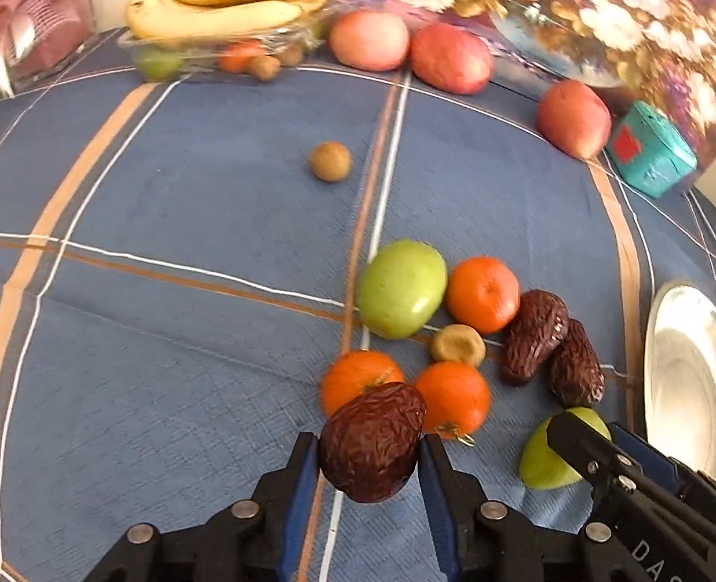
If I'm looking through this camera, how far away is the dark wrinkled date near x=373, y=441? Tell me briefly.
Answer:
The camera is 101 millimeters from the dark wrinkled date near x=373, y=441.
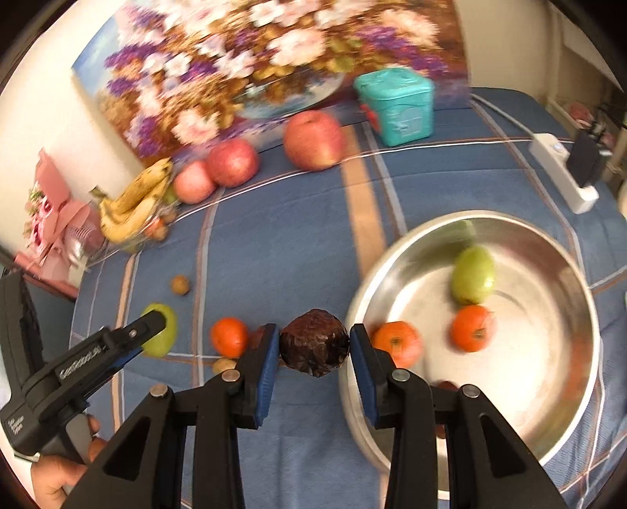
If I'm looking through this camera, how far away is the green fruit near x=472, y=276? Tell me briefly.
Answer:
The camera is 150 millimeters from the green fruit near x=472, y=276.
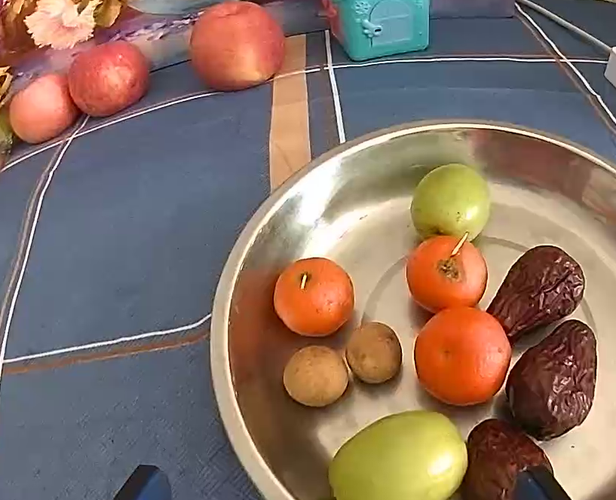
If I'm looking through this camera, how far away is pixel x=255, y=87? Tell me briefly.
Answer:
The camera is 355 millimeters from pixel x=255, y=87.
